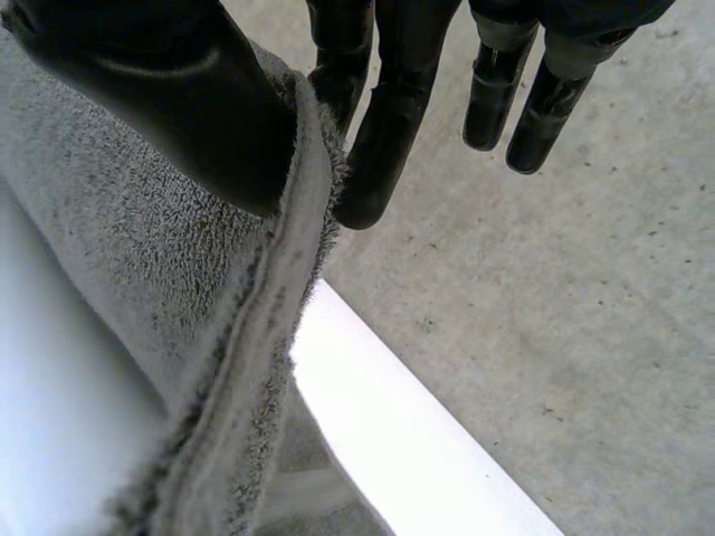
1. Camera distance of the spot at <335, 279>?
29.4 inches.
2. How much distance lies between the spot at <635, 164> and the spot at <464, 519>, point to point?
19.3 inches.
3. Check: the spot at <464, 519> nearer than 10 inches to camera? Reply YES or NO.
NO.
